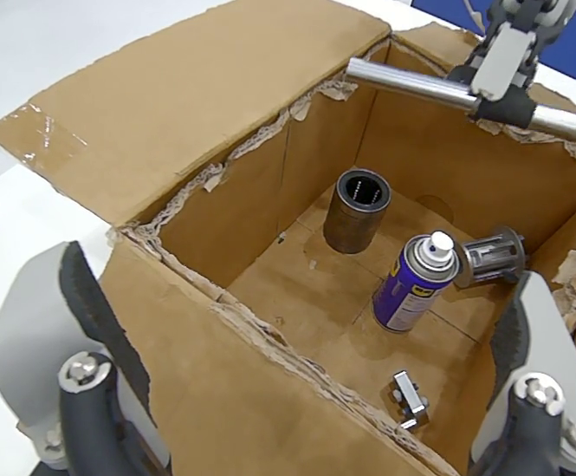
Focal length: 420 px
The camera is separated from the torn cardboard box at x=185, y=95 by 0.278 m.
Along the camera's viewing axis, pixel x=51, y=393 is 0.084 m out.
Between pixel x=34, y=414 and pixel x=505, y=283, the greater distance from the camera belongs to pixel x=505, y=283.
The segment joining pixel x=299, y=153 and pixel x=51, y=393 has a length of 0.287 m.
